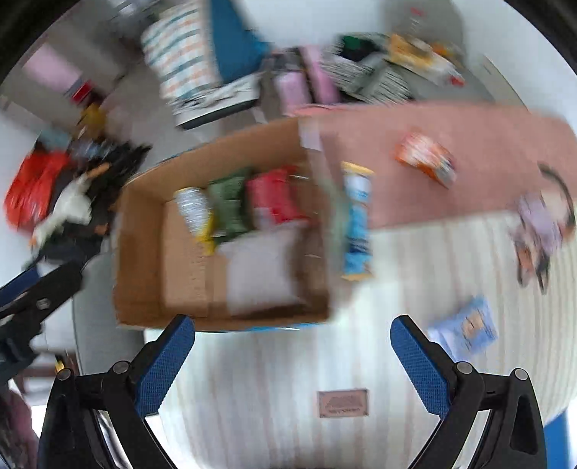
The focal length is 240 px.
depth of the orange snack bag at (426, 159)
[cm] 29
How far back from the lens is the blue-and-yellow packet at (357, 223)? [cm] 31
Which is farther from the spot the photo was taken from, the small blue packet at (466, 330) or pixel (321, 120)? pixel (321, 120)
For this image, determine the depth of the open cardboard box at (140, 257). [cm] 35
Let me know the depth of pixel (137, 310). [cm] 32
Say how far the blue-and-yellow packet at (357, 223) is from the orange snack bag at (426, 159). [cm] 14
